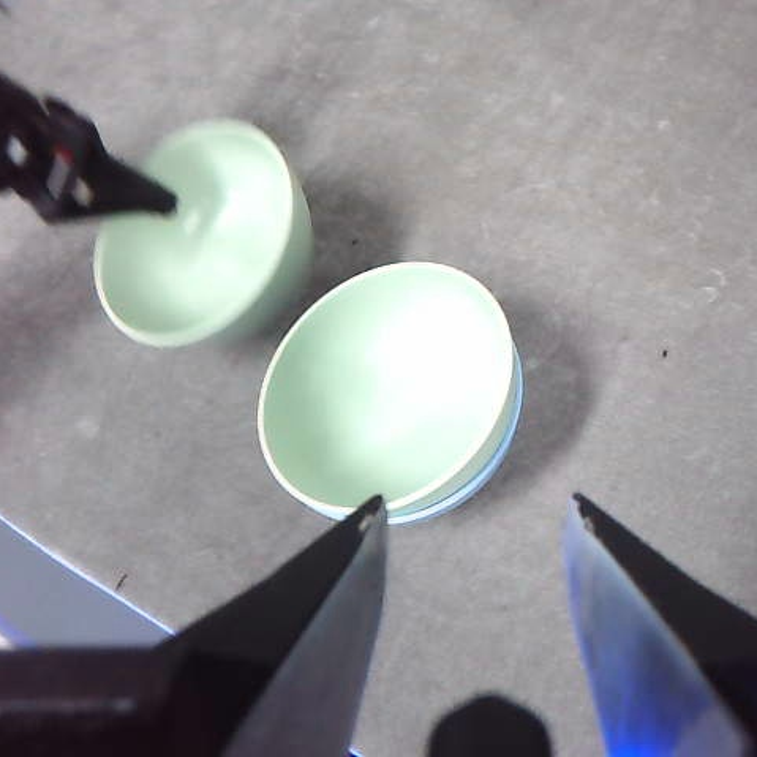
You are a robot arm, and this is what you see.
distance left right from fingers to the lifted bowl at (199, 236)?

left 18.2cm

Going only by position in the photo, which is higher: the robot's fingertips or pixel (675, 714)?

the robot's fingertips

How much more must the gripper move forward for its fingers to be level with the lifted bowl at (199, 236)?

35.6cm

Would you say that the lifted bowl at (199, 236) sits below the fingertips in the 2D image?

no

